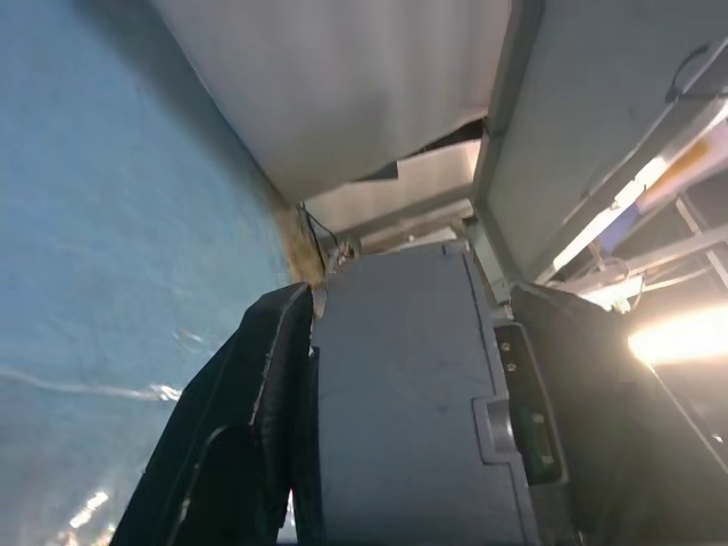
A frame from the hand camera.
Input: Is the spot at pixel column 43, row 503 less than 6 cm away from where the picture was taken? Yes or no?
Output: no
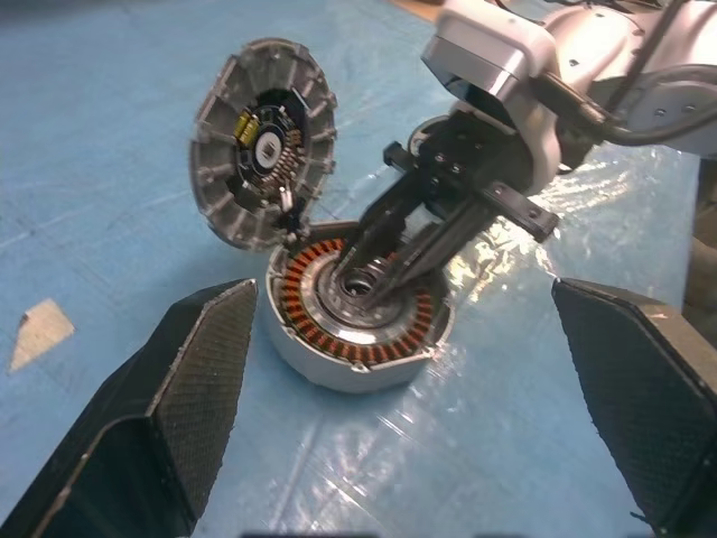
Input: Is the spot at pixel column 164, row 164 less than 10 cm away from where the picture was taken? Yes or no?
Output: no
